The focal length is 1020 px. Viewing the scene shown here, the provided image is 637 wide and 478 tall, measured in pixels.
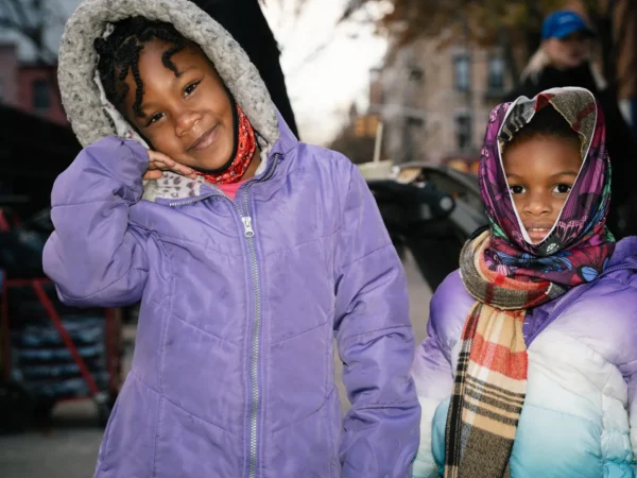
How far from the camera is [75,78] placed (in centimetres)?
253

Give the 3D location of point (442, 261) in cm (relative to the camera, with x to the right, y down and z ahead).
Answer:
(50, 9, 413)

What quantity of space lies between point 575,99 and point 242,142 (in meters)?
0.82

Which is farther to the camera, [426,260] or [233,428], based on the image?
[426,260]

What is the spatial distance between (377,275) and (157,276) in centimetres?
50

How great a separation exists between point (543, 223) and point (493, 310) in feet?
0.80

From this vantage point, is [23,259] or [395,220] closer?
[395,220]

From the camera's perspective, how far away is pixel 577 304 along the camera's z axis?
2387mm

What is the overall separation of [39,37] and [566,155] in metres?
17.3

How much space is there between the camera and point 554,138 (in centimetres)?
250

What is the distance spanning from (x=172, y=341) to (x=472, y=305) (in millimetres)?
766

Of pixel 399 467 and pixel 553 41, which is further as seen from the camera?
pixel 553 41

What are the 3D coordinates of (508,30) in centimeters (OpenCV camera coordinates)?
(385, -423, 2067)

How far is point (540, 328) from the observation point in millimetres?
2436

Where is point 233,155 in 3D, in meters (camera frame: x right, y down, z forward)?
(-0.20, -0.20, 2.42)

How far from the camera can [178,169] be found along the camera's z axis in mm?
2412

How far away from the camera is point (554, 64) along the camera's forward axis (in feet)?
14.7

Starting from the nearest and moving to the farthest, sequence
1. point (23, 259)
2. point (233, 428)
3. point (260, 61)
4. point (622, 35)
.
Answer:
point (233, 428) < point (260, 61) < point (23, 259) < point (622, 35)

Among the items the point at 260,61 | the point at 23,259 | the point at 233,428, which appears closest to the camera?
the point at 233,428

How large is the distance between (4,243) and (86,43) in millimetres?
4614

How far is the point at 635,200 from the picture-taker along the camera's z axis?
6.12 metres

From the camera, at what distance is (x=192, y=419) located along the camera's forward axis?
7.33 ft

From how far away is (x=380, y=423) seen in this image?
87.2 inches
